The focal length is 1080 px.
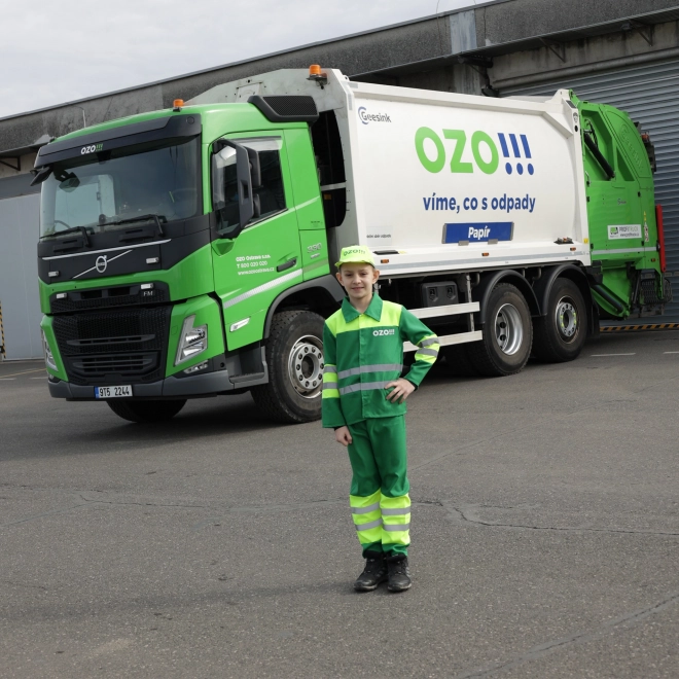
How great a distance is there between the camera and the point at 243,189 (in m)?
9.86

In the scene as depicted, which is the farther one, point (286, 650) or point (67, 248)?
point (67, 248)

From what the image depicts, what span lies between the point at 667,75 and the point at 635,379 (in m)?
8.34

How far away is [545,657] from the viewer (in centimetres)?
392

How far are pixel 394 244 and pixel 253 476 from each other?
444cm

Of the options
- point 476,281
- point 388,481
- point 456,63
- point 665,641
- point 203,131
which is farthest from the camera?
point 456,63

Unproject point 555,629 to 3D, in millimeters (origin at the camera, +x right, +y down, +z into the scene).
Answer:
(836, 1123, 4195)

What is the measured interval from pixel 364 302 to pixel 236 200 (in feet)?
16.2

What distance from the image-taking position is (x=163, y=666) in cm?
422

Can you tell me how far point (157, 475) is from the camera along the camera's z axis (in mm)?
8398

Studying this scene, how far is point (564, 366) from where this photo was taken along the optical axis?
1367 centimetres

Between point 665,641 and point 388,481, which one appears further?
point 388,481

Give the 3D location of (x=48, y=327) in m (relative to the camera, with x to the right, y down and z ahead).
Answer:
(-2.90, -0.12, 10.80)

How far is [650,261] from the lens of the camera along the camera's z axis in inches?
630

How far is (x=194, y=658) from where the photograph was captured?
14.0 feet

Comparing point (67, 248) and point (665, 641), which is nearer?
point (665, 641)

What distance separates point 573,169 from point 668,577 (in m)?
10.5

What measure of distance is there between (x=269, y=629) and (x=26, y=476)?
4874 mm

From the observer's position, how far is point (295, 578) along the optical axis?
5250 mm

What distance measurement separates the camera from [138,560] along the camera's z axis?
230 inches

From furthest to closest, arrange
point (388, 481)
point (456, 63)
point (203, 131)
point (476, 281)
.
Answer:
point (456, 63), point (476, 281), point (203, 131), point (388, 481)

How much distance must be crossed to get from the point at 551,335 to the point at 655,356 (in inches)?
52.4

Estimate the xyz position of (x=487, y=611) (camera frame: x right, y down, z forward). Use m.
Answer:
(0.61, 1.13, 4.49)
